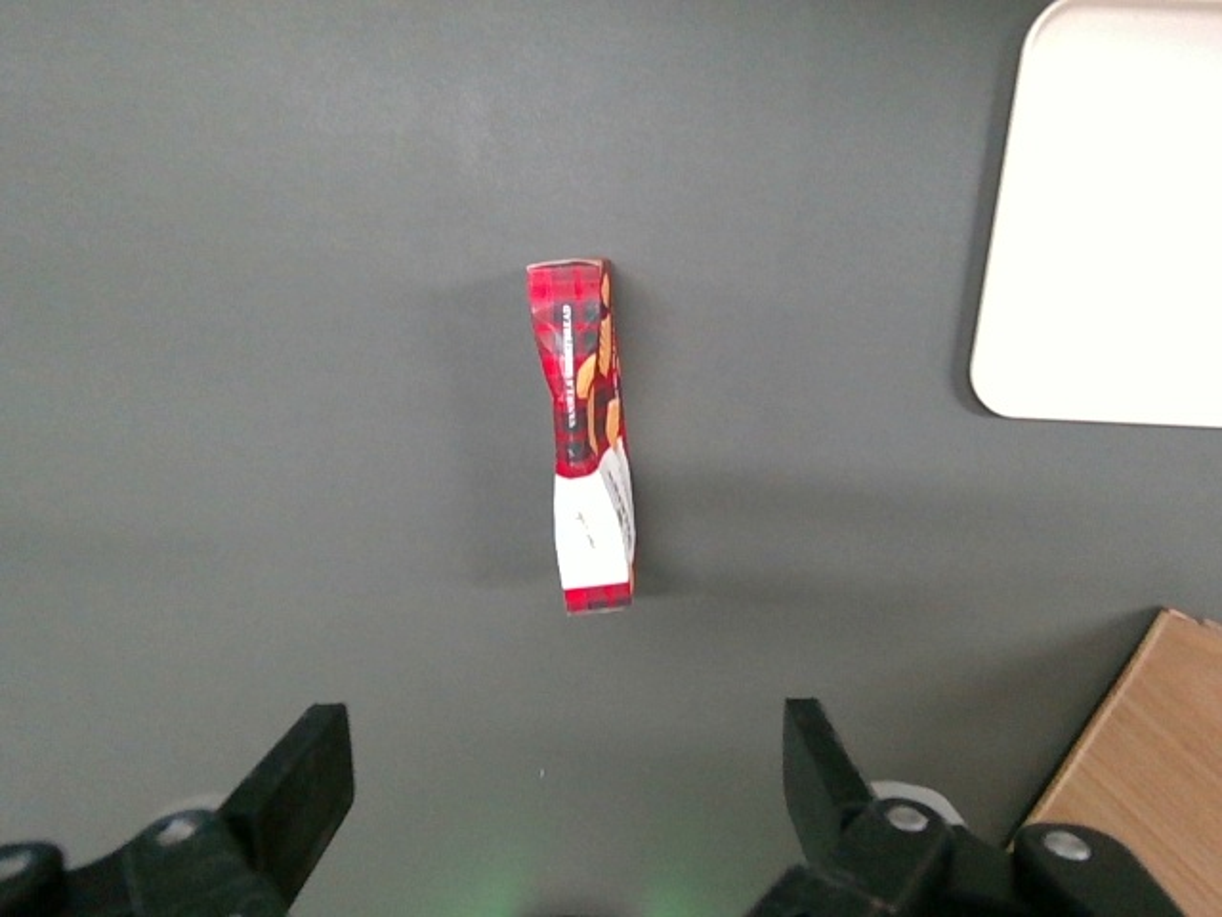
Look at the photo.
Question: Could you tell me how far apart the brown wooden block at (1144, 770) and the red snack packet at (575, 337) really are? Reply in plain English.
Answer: That's roughly 512 millimetres.

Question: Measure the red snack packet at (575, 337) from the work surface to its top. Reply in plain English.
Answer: Its top is 115 millimetres up.

